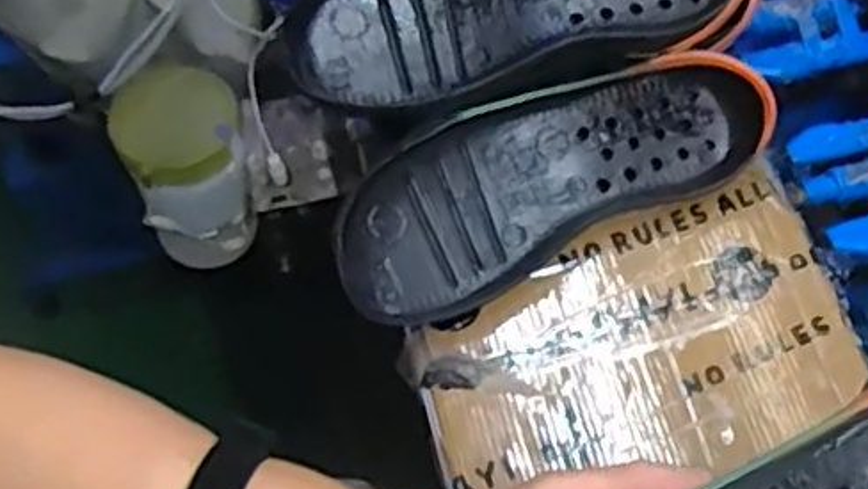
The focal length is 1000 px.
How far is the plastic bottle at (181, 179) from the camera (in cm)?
63.3
